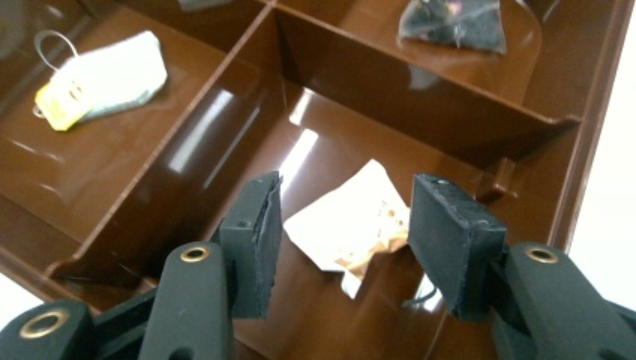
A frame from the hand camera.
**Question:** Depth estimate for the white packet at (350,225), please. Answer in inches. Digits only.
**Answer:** 5.4

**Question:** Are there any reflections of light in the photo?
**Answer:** Yes, bright streaks of light reflect off the shiny brown surface.

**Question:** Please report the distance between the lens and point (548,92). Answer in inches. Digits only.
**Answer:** 5.7

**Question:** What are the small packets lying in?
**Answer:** A brown tray with compartments

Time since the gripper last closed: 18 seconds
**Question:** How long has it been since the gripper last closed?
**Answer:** It has been 18 seconds since the gripper last closed.

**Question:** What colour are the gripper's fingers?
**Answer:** Black or dark grey

